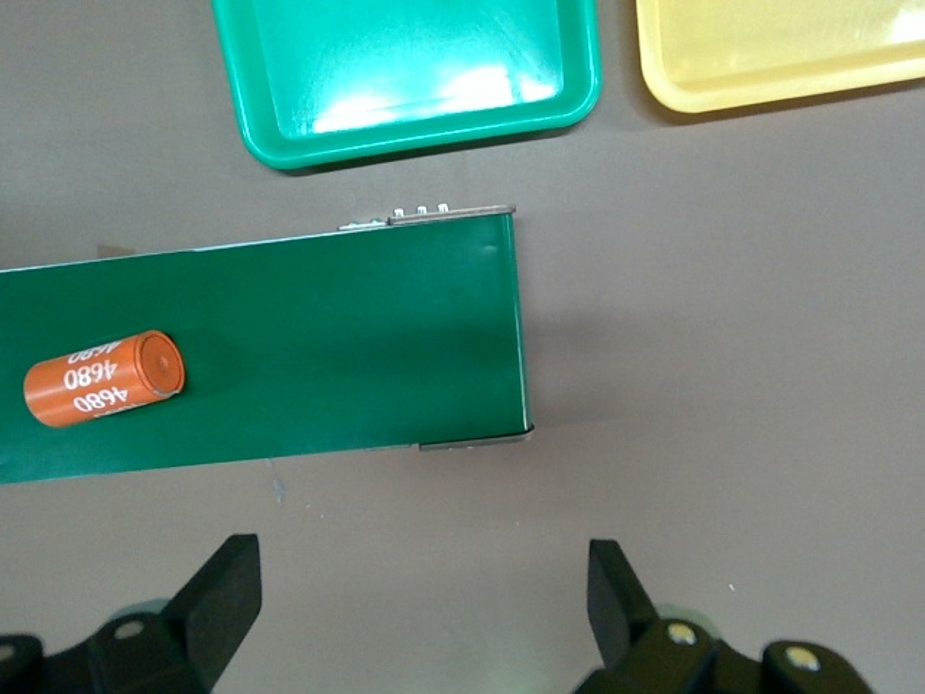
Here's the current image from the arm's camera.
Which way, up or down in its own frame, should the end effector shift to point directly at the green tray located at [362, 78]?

up

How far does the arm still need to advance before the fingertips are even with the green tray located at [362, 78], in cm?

26.6

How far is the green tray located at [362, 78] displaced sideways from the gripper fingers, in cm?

left by 6.2

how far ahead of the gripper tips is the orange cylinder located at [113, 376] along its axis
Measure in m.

0.181

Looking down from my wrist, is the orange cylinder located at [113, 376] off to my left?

yes

